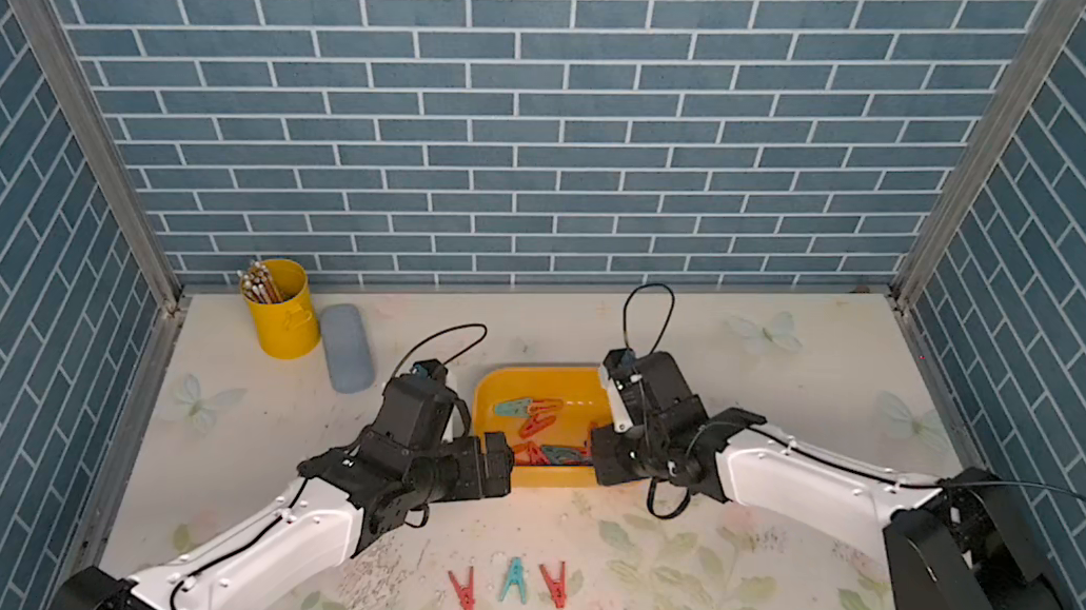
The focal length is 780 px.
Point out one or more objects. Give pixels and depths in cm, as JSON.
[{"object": "yellow pen cup", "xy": [288, 327], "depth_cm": 107.7}, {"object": "blue-grey fabric case", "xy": [348, 354], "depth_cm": 112.0}, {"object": "pens in cup", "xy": [256, 283], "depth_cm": 100.0}]
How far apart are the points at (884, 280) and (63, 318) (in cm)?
121.4
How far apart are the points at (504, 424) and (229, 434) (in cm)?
37.8
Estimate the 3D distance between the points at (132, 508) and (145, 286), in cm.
39.1
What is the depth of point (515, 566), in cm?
93.0
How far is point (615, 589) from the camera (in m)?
0.937
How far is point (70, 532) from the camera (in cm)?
100.7
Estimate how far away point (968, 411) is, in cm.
113.4
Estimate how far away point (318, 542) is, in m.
0.571
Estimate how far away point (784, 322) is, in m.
1.210
